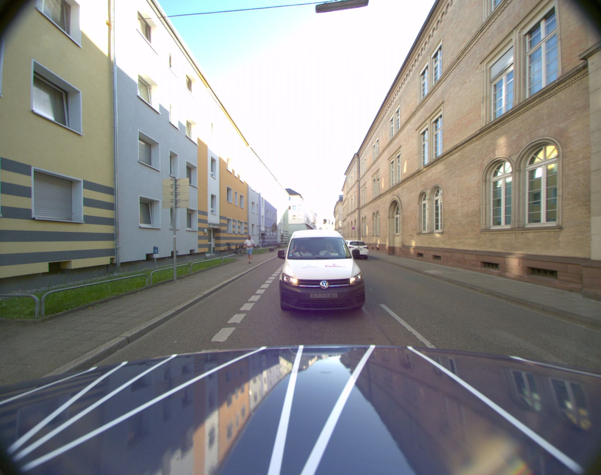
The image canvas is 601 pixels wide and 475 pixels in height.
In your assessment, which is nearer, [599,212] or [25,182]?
[599,212]

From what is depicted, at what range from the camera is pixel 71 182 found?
21.0ft

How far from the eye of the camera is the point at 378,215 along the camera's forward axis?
23.2 m

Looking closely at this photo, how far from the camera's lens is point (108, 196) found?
756 centimetres

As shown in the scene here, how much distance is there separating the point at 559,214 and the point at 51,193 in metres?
14.6

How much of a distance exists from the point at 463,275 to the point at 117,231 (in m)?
14.0

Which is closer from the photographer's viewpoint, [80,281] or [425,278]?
[80,281]

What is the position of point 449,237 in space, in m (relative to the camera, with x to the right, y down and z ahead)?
(7.59, -0.14, 10.85)

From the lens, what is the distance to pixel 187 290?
21.8 feet

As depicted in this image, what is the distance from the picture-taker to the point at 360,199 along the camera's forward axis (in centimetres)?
3092

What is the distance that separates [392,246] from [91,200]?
19669 millimetres

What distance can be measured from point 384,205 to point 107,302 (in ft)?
68.2

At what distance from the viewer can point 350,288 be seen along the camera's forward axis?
4.06m

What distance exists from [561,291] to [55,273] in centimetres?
1454

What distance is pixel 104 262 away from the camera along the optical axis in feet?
24.4

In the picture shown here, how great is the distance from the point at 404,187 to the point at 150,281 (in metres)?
16.8

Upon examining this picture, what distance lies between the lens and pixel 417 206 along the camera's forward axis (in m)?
14.2

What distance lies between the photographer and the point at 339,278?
4056mm

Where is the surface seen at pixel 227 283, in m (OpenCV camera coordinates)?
(-2.71, 1.60, 7.69)

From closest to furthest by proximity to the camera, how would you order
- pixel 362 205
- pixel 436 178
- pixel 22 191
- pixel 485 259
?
pixel 22 191, pixel 485 259, pixel 436 178, pixel 362 205

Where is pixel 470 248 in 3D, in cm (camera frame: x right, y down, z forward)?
(753, 36, 941)

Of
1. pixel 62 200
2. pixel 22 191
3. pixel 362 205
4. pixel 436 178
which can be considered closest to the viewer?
pixel 22 191
